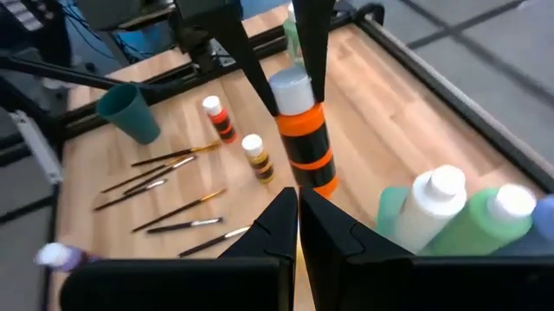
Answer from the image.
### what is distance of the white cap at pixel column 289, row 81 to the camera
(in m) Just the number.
0.170

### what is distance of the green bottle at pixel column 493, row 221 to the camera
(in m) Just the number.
0.252

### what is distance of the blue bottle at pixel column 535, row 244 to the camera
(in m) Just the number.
0.259

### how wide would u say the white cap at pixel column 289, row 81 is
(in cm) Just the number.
2.3

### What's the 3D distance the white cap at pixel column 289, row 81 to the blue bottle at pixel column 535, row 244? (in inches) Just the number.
11.0

